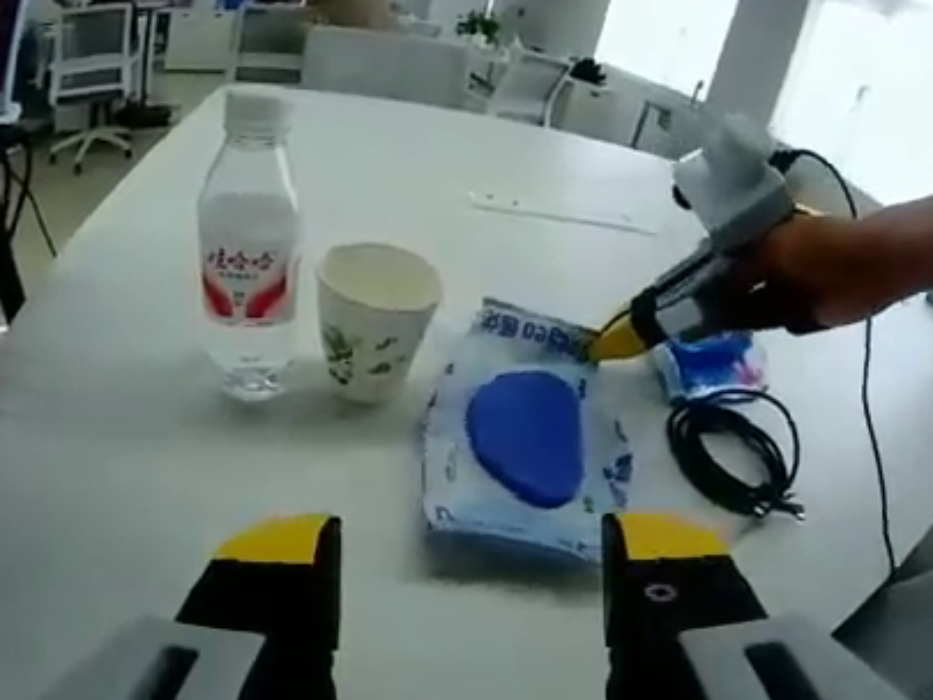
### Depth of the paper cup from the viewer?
Approximately 0.286 meters.

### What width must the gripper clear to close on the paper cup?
roughly 0.060 meters

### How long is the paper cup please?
It comes to about 0.094 meters.

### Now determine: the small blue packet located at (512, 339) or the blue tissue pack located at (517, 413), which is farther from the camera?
The small blue packet is deeper.

